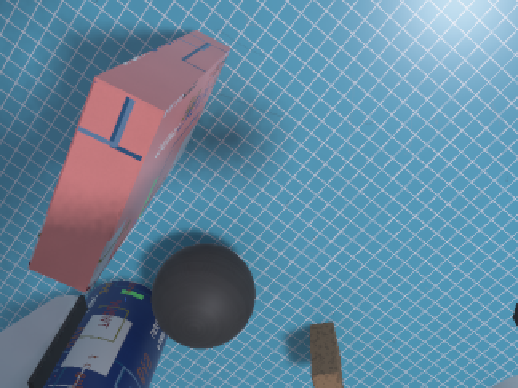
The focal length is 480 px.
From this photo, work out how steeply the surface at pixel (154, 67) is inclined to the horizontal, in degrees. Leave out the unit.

90

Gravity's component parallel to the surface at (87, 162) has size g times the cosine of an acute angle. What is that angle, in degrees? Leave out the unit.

90

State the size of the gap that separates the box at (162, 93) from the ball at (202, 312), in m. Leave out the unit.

0.053

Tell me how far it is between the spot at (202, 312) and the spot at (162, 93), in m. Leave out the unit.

0.161

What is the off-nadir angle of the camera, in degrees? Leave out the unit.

25

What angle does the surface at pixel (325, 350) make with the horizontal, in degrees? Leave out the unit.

90

